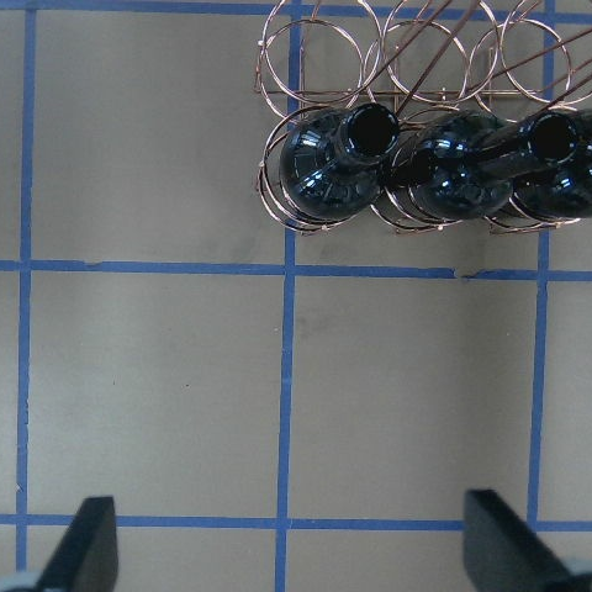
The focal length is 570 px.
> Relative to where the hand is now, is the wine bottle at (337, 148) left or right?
right
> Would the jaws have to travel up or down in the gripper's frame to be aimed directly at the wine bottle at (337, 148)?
up
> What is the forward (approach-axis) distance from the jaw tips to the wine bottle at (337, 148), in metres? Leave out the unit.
0.15
